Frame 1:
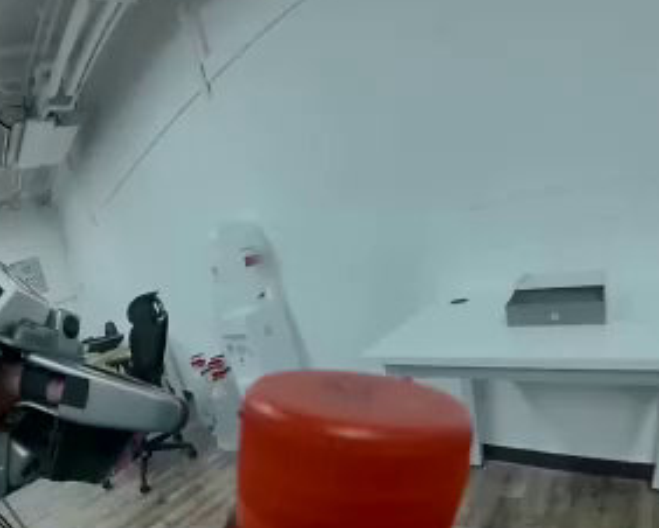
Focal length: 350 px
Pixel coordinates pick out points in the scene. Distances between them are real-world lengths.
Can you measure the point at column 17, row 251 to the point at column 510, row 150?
Straight line: 566 centimeters.

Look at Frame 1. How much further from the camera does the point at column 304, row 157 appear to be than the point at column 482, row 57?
Estimated 54 centimeters.

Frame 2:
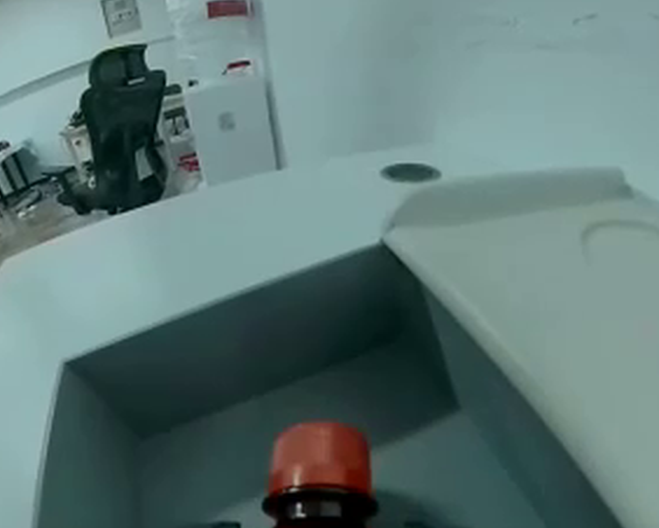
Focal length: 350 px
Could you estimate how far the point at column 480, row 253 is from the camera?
Approximately 11 centimeters.

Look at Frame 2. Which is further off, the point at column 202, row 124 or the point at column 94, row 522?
The point at column 202, row 124 sits farther back.

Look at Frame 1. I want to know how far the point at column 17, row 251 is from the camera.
The camera is 400 centimeters from the point at column 17, row 251.

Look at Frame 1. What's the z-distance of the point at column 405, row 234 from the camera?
Close to 140 centimeters.

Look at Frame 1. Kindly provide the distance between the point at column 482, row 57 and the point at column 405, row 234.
I get 68 centimeters.

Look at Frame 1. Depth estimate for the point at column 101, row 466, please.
Somewhere near 19 centimeters.

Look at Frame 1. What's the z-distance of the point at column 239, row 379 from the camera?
About 183 centimeters from the camera.

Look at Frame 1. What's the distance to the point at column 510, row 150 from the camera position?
Looks like 110 centimeters.

